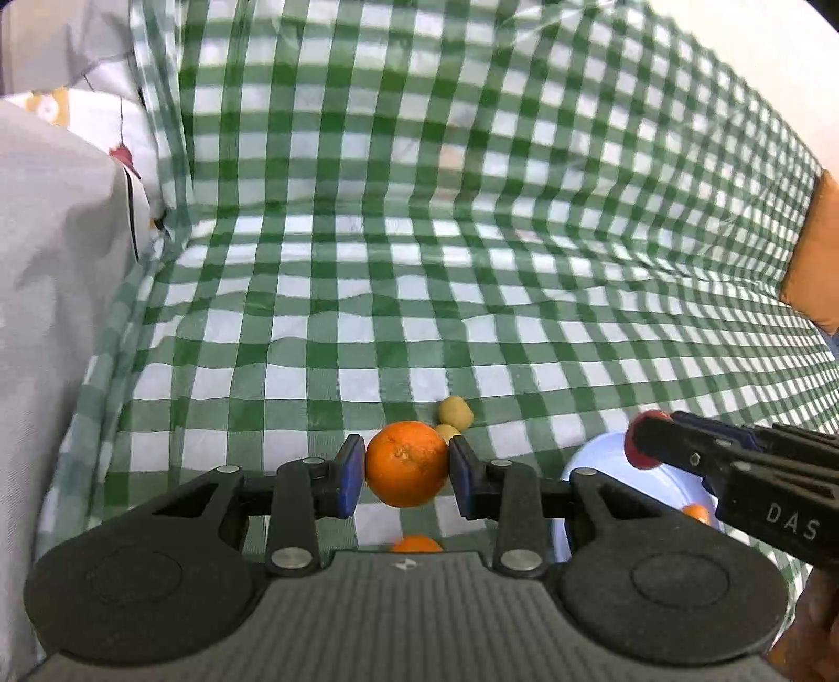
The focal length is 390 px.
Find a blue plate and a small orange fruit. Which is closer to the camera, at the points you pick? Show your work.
Blue plate: pixel (677, 489), depth ≈ 29.5 cm
Small orange fruit: pixel (406, 460), depth ≈ 13.3 cm
Depths: 13.3 < 29.5
Answer: small orange fruit
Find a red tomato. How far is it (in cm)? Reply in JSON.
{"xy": [636, 458], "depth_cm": 14.2}
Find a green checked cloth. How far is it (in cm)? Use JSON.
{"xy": [543, 214], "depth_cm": 52.8}
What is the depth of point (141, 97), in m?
0.281
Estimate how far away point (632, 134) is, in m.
0.453
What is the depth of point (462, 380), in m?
0.346
